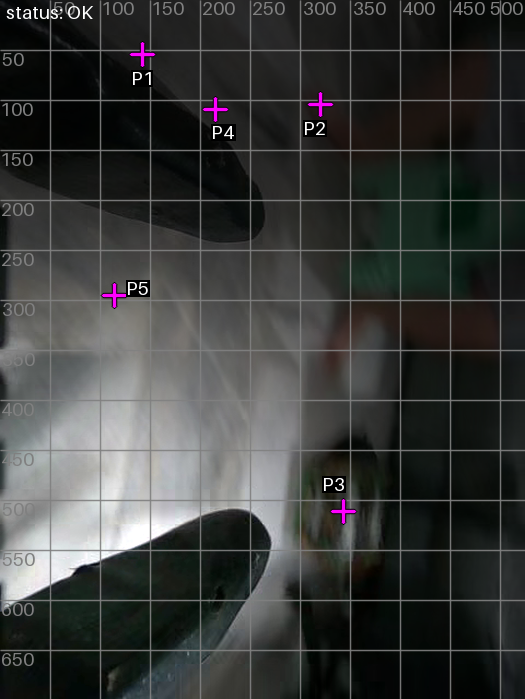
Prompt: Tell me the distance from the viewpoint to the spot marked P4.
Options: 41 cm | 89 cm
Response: 89 cm

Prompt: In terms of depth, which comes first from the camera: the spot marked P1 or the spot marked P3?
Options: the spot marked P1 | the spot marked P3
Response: the spot marked P1

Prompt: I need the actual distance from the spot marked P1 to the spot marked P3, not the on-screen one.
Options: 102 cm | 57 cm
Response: 102 cm

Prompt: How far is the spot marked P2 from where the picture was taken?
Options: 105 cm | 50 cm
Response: 105 cm

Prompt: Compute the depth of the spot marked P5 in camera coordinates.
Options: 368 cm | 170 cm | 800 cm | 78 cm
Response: 78 cm

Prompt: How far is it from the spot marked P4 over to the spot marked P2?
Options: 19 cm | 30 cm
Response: 30 cm

